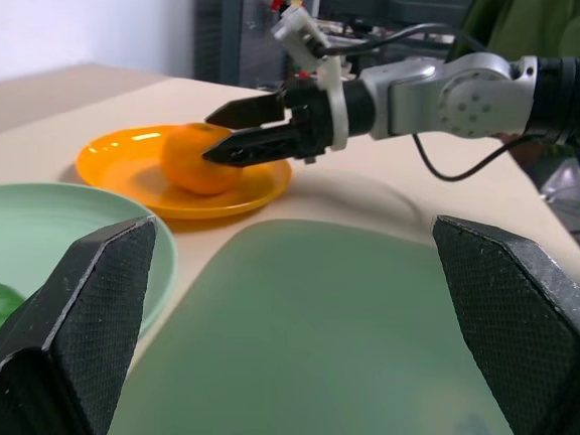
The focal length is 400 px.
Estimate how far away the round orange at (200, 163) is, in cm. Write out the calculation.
True span ≈ 6.4 cm
Opposite edges: (188, 124), (211, 196)
Span in pixels = √((211 - 188)² + (196 - 124)²) = 76 px
Depth = focal length × true span / span in pixels = 400 × 6.4 / 76 = 33.7 cm
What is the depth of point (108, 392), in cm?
7.2
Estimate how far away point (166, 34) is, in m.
1.08
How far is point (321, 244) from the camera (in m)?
0.30
